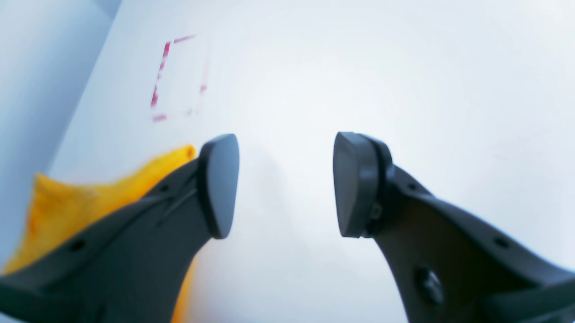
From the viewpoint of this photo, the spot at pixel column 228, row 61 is 0.320m away.
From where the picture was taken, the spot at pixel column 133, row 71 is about 0.397m away.
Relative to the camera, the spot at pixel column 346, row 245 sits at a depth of 0.185m.
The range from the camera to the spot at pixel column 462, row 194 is 0.171m.
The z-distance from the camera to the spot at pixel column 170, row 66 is 0.365m.
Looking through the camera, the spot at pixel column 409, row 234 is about 0.076m away.
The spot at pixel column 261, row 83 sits 0.282m from the camera.
